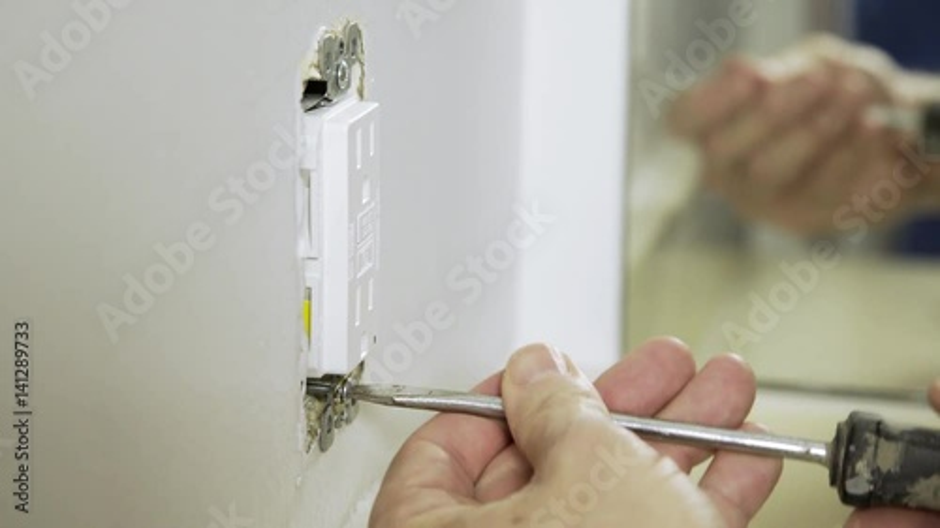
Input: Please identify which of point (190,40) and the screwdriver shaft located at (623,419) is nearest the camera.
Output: Point (190,40)
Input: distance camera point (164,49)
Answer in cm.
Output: Around 39.9 centimetres
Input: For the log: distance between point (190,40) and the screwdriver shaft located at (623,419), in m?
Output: Around 0.135 metres
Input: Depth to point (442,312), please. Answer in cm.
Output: Around 56.3 centimetres
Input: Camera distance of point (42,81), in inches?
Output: Around 15.3 inches
